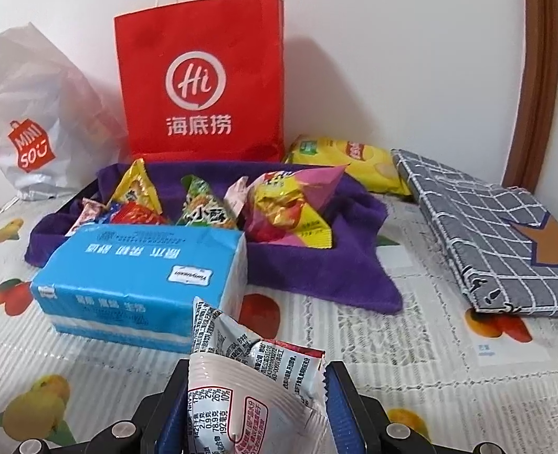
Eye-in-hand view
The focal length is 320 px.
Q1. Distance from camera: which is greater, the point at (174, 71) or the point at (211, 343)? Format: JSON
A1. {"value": "point at (174, 71)"}

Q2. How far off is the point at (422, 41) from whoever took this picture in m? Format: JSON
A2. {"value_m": 0.447}

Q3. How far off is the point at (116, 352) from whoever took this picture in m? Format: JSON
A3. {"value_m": 0.204}

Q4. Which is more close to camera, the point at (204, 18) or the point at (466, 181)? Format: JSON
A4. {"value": "point at (204, 18)"}

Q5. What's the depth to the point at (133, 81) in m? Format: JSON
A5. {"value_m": 0.394}

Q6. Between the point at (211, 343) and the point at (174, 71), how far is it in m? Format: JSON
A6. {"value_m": 0.401}

